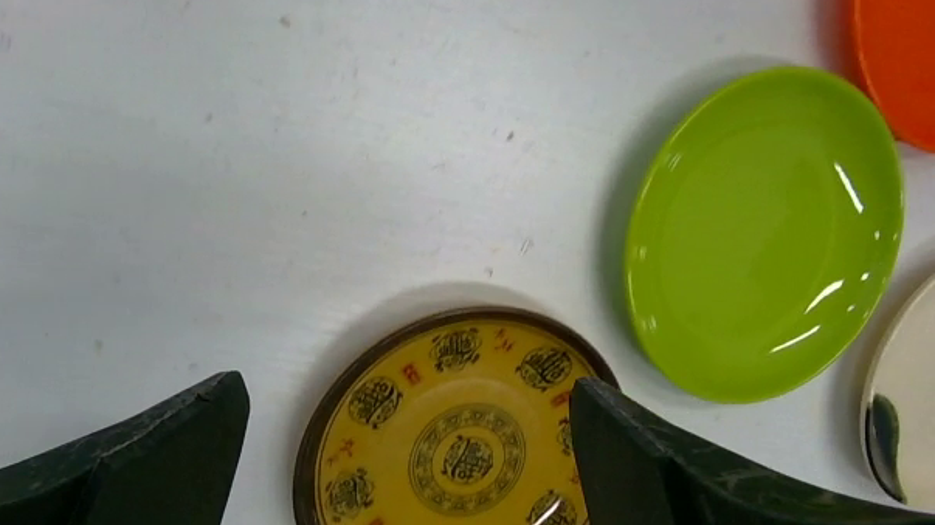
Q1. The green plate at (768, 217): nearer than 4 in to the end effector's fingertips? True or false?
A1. False.

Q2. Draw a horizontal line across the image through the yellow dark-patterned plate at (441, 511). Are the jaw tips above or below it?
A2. Above.

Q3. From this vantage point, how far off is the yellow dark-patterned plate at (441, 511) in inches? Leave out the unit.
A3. 10.8

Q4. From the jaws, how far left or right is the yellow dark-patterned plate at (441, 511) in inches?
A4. right by 0.5

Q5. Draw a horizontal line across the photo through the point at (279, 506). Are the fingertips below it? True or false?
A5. False.

